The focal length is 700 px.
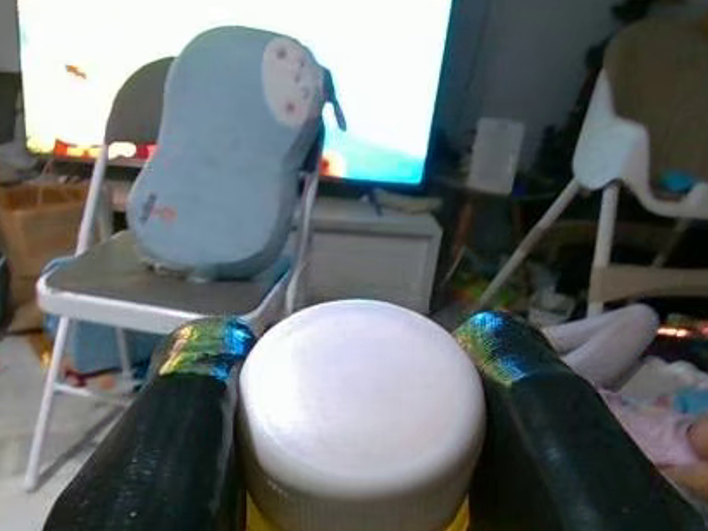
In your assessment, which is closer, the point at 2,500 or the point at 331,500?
the point at 331,500

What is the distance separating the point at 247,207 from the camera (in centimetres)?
117.1

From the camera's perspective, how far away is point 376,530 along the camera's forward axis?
7.3 cm

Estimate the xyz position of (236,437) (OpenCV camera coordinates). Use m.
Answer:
(-0.012, 0.018, 0.072)

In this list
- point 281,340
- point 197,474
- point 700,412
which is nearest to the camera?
point 197,474

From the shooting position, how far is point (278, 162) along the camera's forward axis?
1185 mm

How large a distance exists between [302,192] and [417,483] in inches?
46.93

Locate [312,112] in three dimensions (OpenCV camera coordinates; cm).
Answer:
(-7.2, -25.8, 120.9)

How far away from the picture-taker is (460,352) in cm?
7.6

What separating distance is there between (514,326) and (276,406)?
3.0cm

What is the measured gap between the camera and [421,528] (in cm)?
7.4

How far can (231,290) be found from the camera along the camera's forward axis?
1.146 metres

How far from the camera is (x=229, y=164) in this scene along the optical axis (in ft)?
3.909

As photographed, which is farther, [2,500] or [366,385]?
[2,500]

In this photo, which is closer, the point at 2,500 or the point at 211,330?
the point at 211,330

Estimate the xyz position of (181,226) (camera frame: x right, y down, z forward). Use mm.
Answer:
(-292, -64, 1171)

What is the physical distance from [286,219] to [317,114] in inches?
7.65

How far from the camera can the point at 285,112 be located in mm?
1204

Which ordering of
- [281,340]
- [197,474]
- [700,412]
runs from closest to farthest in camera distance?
1. [197,474]
2. [281,340]
3. [700,412]

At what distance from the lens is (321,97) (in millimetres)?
1223

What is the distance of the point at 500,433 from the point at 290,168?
1.144 metres
